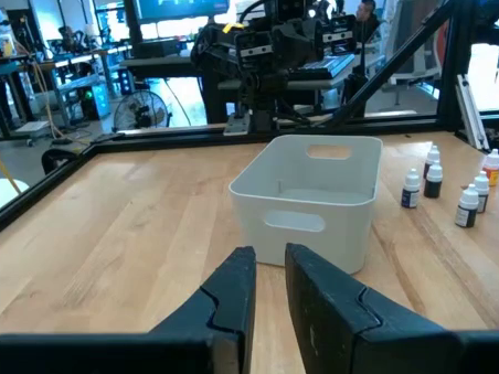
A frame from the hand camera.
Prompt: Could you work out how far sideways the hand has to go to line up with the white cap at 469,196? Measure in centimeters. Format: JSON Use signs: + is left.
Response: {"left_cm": -24.7}

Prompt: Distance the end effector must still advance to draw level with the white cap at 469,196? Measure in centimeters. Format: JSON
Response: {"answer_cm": 26.8}

